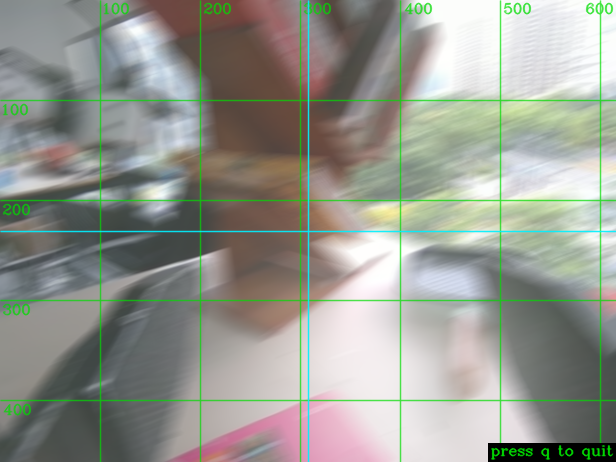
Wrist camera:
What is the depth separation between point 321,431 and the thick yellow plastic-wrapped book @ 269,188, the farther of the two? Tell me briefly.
From the viewpoint, the thick yellow plastic-wrapped book @ 269,188 is farther than point 321,431 by approximately 10.4cm.
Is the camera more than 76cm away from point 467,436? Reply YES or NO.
NO
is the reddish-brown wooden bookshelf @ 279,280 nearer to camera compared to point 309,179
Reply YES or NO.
NO
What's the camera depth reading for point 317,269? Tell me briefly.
Point 317,269 lies at roughly 61.5cm from the camera.
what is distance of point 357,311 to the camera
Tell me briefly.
Looking through the camera, point 357,311 is about 49.8cm away.
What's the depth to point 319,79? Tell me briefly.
Seen from the camera, point 319,79 lies at a depth of 45.9cm.
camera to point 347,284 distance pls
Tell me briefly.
Point 347,284 lies at roughly 57.1cm from the camera.
